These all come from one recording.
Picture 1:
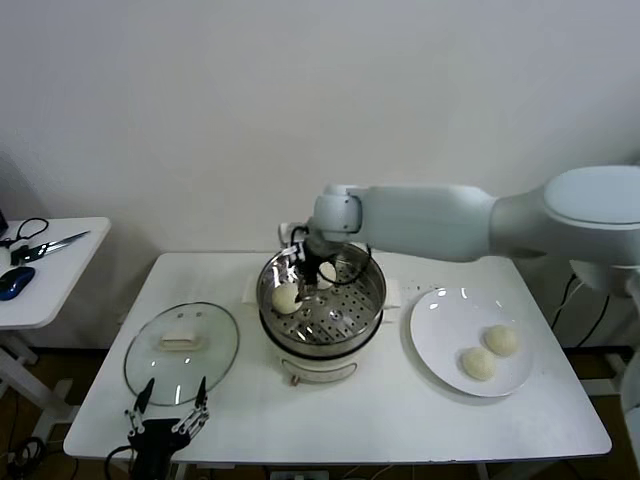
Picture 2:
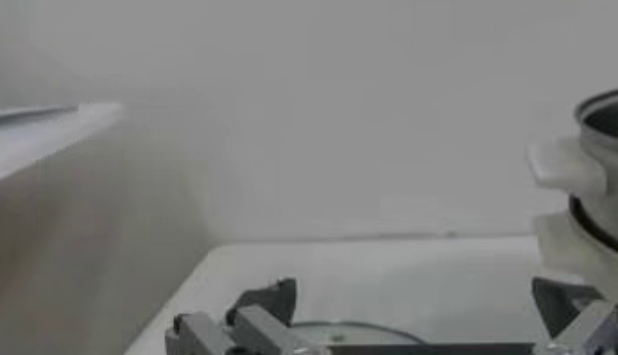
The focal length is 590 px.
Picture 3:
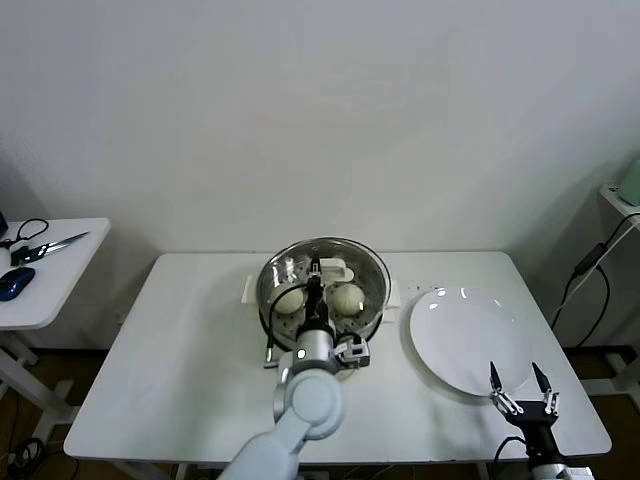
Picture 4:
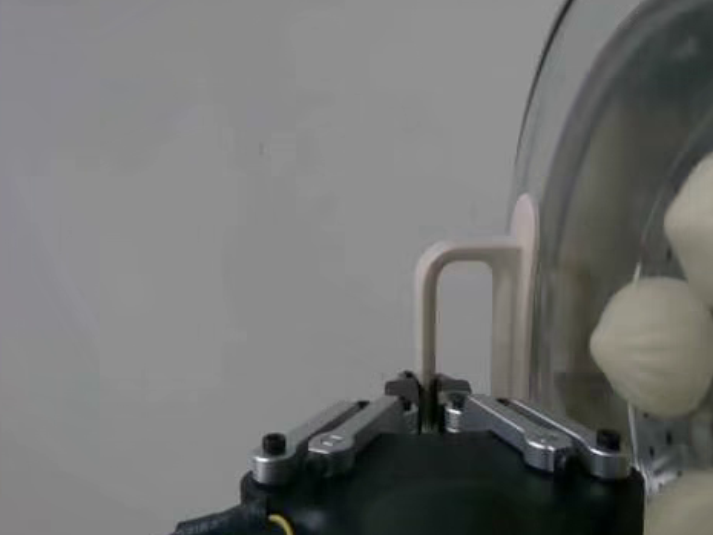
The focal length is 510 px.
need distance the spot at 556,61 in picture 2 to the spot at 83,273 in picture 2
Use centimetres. Roughly 70.2 centimetres.
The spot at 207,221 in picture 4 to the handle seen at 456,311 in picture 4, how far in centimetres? Roughly 27.2 centimetres.
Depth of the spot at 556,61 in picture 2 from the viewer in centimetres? Roughly 66.6 centimetres.
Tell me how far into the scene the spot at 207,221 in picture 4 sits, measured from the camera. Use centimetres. Roughly 53.0 centimetres.
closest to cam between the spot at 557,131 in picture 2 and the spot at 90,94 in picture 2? The spot at 557,131 in picture 2.
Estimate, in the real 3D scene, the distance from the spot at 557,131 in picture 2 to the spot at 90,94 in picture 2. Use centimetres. Roughly 59.6 centimetres.
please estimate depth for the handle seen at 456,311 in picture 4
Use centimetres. Roughly 51.5 centimetres.
